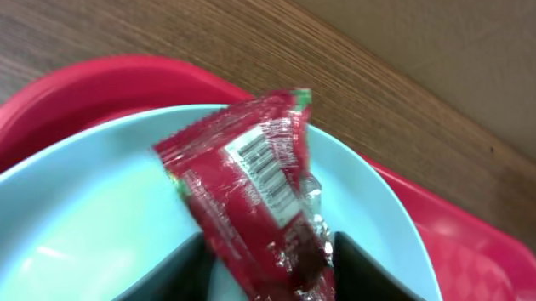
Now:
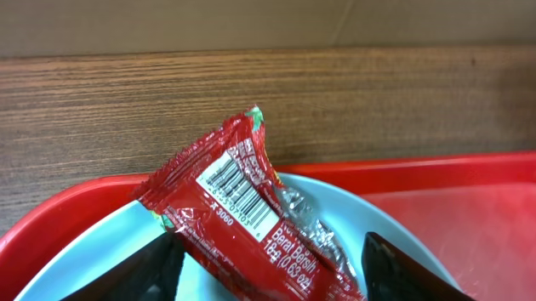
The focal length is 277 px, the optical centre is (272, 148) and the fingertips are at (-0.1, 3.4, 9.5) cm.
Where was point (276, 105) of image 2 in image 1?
[347, 95]
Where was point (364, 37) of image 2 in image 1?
[434, 83]
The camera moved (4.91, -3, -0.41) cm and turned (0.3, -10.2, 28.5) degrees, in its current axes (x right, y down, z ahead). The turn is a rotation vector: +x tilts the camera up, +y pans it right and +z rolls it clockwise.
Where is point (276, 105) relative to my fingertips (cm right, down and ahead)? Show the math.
In image 1: (347, 95)
Lens distortion: small
Without the rotation = (347, 95) rotated by (-0.3, 10.2, -28.5) degrees = (364, 50)
Disparity in x = 364 - 276 = 88 px
Pixels from centre = 364 - 272 = 92 px
Depth = (focal length · move right - pixels from centre · move ahead) / disparity = (277 · 4.91 - 92 · (-0.41)) / 88 = (1360.07 - (-37.72)) / 88 = 1397.79 / 88 = 15.9 cm
Right of the camera = (x - centre x) · depth / focal length = (276 - 272) · 15.9 / 277 = 0.2 cm
Down from the camera = (y - centre y) · depth / focal length = (105 - 148) · 15.9 / 277 = -2.5 cm
Offset = (right, down, depth) - fingertips = (0.2, -2.5, 15.9) - (-0.1, 3.4, 9.5) = (0.3, -5.9, 6.4) cm
Between the fingers? no
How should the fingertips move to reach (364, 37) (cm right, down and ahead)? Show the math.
In image 1: (434, 83)
Lens distortion: small
Without the rotation = (434, 83) rotated by (-0.3, 10.2, -28.5) degrees = (446, -13)
Disparity in x = 446 - 364 = 82 px
Pixels from centre = 446 - 272 = 174 px
Depth = (focal length · move right - pixels from centre · move ahead) / disparity = (277 · 4.91 - 174 · (-0.41)) / 82 = (1360.07 - (-71.34)) / 82 = 1431.41 / 82 = 17.5 cm
Right of the camera = (x - centre x) · depth / focal length = (364 - 272) · 17.5 / 277 = 5.8 cm
Down from the camera = (y - centre y) · depth / focal length = (37 - 148) · 17.5 / 277 = -7.0 cm
Offset = (right, down, depth) - fingertips = (5.8, -7.0, 17.5) - (-0.1, 3.4, 9.5) = (5.9, -10.4, 8.0) cm
Between the fingers? no
